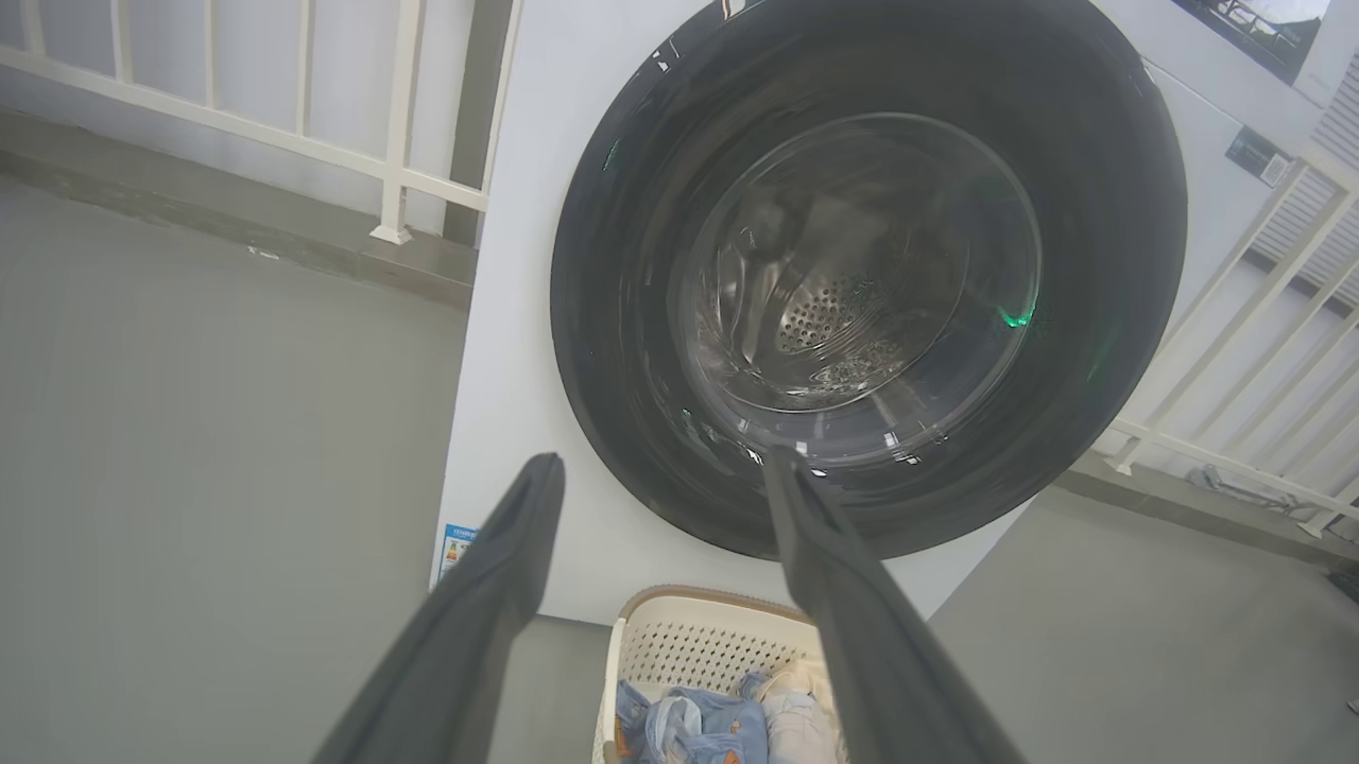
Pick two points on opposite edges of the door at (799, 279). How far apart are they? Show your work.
Physical size ≈ 47.8 cm
Opposite edges: (551, 279), (1177, 279)
Size in the image = 1177 − 551 = 626 px
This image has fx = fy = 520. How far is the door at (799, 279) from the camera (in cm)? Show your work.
Depth = focal length × physical size / size in the image = 520 × 47.8 / 626 = 39.7 cm
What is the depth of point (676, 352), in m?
0.461
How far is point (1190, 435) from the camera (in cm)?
171.5
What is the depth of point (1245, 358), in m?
1.567
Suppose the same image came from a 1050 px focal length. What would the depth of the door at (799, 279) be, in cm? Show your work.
Depth = focal length × physical size / size in the image = 1050 × 47.8 / 626 = 80.2 cm
